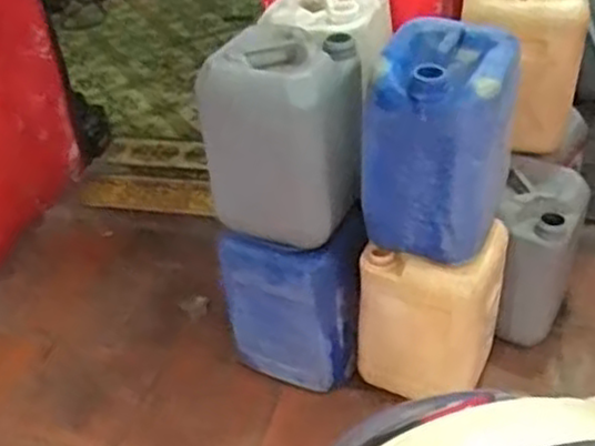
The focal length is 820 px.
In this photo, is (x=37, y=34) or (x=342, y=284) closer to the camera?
(x=342, y=284)

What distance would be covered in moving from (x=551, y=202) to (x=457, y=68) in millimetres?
522

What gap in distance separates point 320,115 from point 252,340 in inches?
21.78

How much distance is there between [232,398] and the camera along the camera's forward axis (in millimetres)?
1899

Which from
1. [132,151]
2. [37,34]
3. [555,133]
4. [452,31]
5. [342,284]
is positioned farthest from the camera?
[132,151]

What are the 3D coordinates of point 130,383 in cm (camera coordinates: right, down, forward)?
(-37.9, 36.4, 185.8)

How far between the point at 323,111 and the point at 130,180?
110.4 centimetres

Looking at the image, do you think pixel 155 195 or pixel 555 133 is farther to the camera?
pixel 155 195

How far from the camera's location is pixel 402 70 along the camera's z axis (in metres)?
1.42

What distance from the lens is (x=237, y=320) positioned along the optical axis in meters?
1.78

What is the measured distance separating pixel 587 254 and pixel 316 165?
36.16 inches

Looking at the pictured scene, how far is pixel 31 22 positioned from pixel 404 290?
4.168ft

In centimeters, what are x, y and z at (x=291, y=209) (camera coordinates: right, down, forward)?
(-1.2, -2.7, 157.3)

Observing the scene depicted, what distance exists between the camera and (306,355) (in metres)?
1.76

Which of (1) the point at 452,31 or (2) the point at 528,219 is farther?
(2) the point at 528,219

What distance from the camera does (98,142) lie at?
8.890 ft

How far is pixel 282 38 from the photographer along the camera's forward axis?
1.59 m

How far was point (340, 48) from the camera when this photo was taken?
158.2 centimetres

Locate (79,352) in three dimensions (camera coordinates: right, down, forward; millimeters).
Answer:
(-505, 299, 1897)

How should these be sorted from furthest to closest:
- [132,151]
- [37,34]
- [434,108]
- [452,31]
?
[132,151] → [37,34] → [452,31] → [434,108]

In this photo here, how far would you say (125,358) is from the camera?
6.199 feet

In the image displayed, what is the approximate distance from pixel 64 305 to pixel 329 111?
3.026ft

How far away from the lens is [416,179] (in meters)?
1.44
